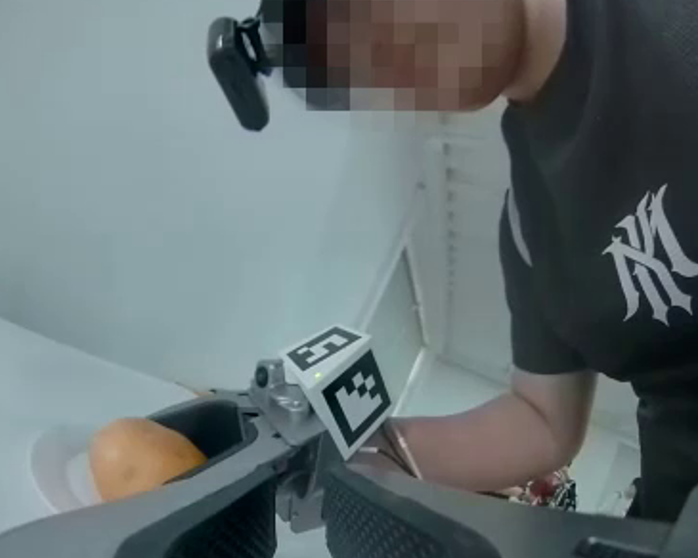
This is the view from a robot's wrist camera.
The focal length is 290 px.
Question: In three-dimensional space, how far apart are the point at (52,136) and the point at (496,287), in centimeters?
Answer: 324 cm

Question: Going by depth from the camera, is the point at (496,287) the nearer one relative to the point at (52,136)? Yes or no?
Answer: no

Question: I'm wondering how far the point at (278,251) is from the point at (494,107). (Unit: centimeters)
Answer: 152 cm

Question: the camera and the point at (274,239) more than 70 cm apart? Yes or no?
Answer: yes

